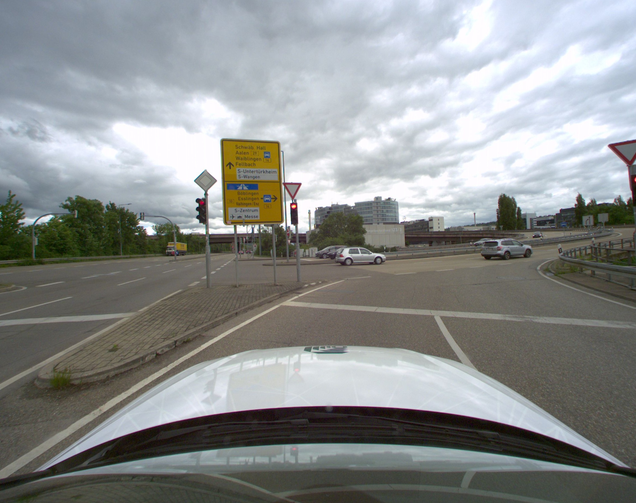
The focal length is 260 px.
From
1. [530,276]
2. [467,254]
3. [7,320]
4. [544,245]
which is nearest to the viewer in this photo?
[7,320]

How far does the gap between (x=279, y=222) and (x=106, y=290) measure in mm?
7342

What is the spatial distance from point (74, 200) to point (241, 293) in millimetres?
49010

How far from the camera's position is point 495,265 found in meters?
16.9

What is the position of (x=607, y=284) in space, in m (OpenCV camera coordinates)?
(9.34, 1.05, 8.39)

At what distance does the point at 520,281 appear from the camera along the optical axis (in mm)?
10112

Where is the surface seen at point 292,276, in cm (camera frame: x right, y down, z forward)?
(-138, 134, 1451)

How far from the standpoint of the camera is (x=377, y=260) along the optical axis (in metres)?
21.3

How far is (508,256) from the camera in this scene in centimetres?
2105

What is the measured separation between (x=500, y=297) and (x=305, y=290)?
5922mm

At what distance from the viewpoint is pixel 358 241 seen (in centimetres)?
5303

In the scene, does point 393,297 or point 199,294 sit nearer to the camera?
point 393,297

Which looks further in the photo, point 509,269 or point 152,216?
point 152,216

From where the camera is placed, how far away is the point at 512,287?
8.78m

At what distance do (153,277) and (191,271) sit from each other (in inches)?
159

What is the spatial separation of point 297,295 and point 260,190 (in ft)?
14.6

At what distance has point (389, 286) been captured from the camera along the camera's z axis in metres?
9.72

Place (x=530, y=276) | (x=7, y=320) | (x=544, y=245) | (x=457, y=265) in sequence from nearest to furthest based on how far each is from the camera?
(x=7, y=320) → (x=530, y=276) → (x=457, y=265) → (x=544, y=245)

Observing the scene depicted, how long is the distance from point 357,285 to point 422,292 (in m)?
2.55

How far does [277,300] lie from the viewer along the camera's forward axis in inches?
300

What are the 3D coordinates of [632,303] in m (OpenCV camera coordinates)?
(7.51, 1.23, 6.22)

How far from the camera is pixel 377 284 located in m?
10.4

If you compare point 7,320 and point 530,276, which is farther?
point 530,276
